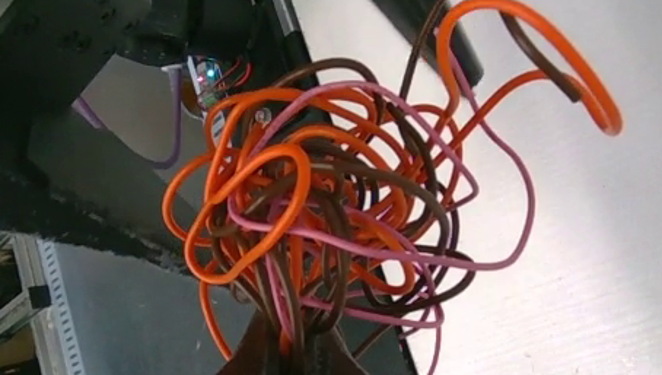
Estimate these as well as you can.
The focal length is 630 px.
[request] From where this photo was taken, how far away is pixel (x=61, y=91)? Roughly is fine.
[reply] About 17 centimeters from the camera.
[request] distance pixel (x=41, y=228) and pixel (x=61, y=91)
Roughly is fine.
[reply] Straight line: 5 centimeters.
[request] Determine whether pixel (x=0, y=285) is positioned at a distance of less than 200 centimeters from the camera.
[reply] yep
